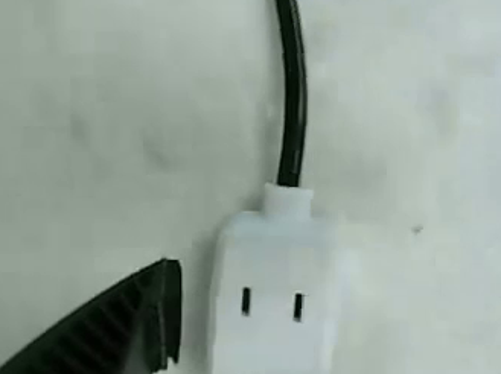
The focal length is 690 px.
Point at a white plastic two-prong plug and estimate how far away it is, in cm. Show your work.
Pixel: (279, 283)
Endpoints: (213, 296), (338, 311)
Size in pixels = sqrt((338 - 213)^2 + (311 - 296)^2) = 126 px
Real size ≈ 3.3 cm
Depth = focal length * real size / size in pixels = 690 * 3.3 / 126 = 18.1 cm
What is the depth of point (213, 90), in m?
0.186
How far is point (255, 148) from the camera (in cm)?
18.4
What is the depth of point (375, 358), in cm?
18.4
